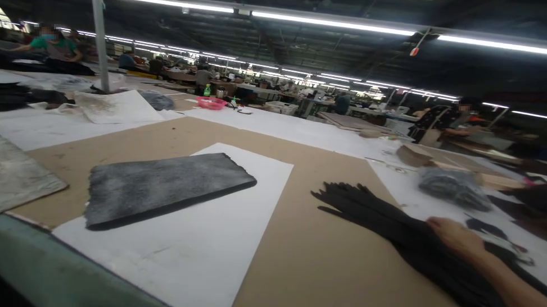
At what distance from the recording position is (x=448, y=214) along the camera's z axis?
2.482 feet

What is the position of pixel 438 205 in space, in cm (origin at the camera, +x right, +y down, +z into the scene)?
(65.4, 26.2, 79.7)

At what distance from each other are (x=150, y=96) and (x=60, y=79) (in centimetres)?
61.7

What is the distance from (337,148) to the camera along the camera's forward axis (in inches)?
46.91

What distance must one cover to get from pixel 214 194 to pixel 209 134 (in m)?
0.550

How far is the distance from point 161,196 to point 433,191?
1062 mm

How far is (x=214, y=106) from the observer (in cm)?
152.3

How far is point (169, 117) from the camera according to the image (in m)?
1.057

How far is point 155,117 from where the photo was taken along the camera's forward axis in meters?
0.983

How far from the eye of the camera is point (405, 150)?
1.320 meters

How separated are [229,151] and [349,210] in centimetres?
53.3

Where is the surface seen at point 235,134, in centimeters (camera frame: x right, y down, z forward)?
(-23.3, -15.8, 103.7)

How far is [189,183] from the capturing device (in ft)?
1.821

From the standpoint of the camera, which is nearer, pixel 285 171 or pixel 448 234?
pixel 448 234

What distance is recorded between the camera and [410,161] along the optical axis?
1.297 m

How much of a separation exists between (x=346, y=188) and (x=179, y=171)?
24.23 inches

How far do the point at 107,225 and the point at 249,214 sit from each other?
0.292 metres

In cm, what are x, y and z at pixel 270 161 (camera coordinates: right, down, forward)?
(-1.4, 4.3, 78.7)

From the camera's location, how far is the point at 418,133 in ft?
9.237
